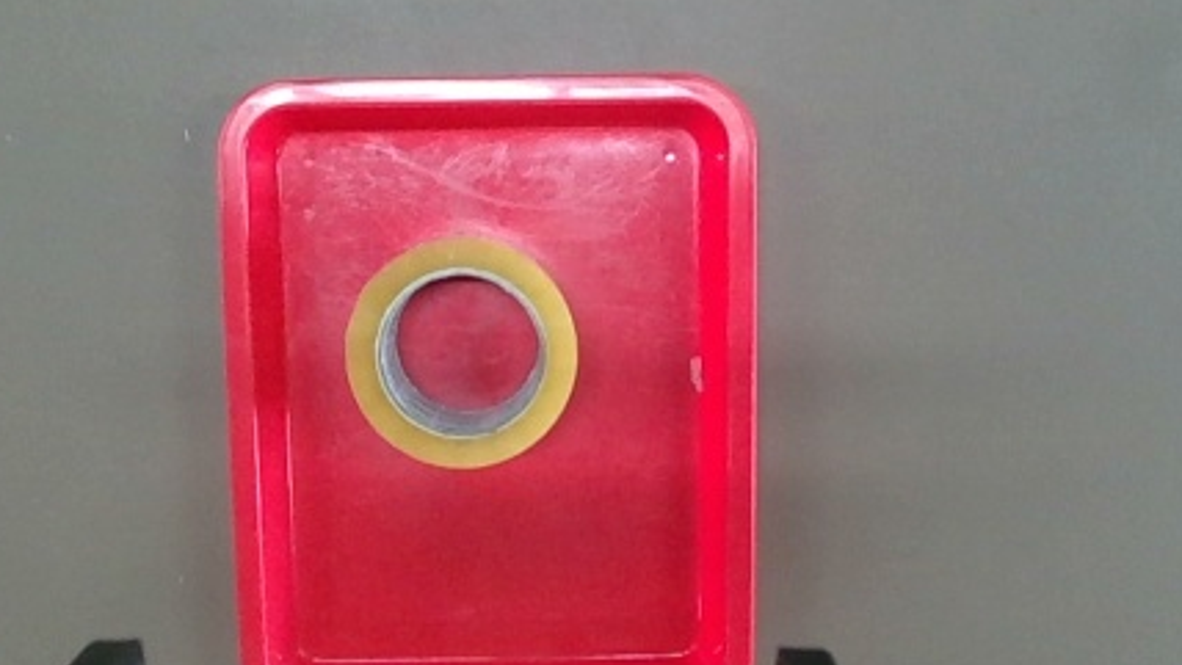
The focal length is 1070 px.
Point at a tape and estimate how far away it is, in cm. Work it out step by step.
Location: (440, 434)
Endpoints: (346, 353), (575, 353)
Size in pixels = 575 - 346 = 229 px
Real size ≈ 11.4 cm
Depth = focal length * real size / size in pixels = 1070 * 11.4 / 229 = 53.3 cm
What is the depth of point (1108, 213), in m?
0.559
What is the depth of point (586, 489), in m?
0.572
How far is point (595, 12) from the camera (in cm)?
54.9
